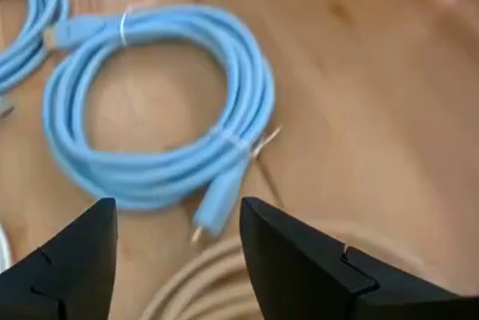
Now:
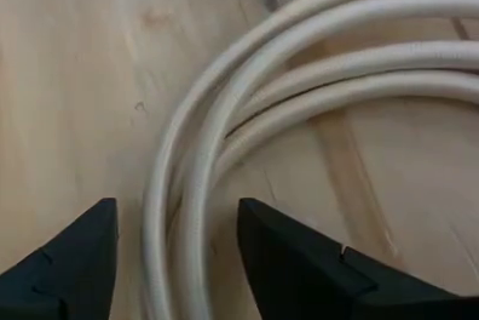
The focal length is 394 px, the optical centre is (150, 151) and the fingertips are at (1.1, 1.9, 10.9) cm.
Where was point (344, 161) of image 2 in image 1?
out of view
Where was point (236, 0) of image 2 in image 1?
[180, 240]
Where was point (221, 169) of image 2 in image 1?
out of view
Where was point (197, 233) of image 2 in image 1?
out of view
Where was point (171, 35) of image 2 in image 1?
[141, 262]
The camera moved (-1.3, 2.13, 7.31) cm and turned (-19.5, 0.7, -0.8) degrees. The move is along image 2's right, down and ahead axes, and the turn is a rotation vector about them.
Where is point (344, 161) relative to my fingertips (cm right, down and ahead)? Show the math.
Same point in image 1: out of view, so can't triangulate
Estimated depth ≈ 9.8 cm
Right of the camera = (x - centre x) · depth / focal length = (344 - 150) · 9.8 / 394 = 4.8 cm
Down from the camera = (y - centre y) · depth / focal length = (161 - 151) · 9.8 / 394 = 0.2 cm
Offset = (right, down, depth) - fingertips = (4.8, 0.2, 9.8) - (1.1, 1.9, 10.9) = (3.7, -1.7, -1.1) cm
Would the fingertips close on that exact spot? no
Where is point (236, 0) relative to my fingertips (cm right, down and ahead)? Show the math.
Same point in image 1: (180, 240)
Lens distortion: small
Without the rotation = (180, 240) rotated by (19.5, -0.7, 0.8) degrees = (174, 105)
Parallax in y = 105 - 0 = 105 px
Pixels from centre = 105 - 151 = -46 px
Depth = (focal length · move down - pixels from centre · move ahead) / parallax = (394 · 2.13 - (-46) · 7.31) / 105 = (839.22 - (-336.26)) / 105 = 1175.48 / 105 = 11.2 cm
Right of the camera = (x - centre x) · depth / focal length = (236 - 150) · 11.2 / 394 = 2.4 cm
Down from the camera = (y - centre y) · depth / focal length = (0 - 151) · 11.2 / 394 = -4.3 cm
Offset = (right, down, depth) - fingertips = (2.4, -4.3, 11.2) - (1.1, 1.9, 10.9) = (1.3, -6.2, 0.3) cm
Would the fingertips close on that exact spot? no
